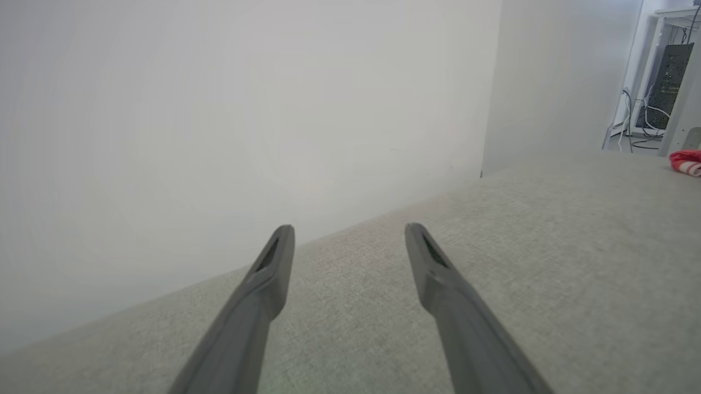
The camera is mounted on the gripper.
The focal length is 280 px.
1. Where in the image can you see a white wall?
(217,107)
